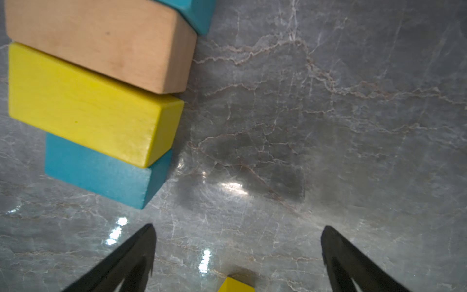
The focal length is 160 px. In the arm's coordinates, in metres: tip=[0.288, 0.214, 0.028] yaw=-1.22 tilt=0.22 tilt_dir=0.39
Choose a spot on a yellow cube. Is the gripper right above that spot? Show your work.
Yellow cube: pixel (93, 110)
Going straight down, the gripper lands at: (237, 211)
Gap right in the image ≈ -0.061 m
Gap up in the image ≈ 0.067 m
Image right, in the arm's axes = (cos(yaw), sin(yaw)) = (cos(-1.22), sin(-1.22)) = (0.344, -0.939)
Image up, in the arm's axes = (-sin(yaw), cos(yaw)) = (0.939, 0.344)
Move = gap right × image right + gap up × image up = -0.061 × (0.344, -0.939) + 0.067 × (0.939, 0.344) = (0.042, 0.080) m
Goal = tip + move = (0.288, 0.214) + (0.042, 0.080) = (0.330, 0.294) m
Distance to move = √(0.042² + 0.080²) = 0.090 m
Lined up (within 0.02 m)? 0.090 ≥ 0.02, so no
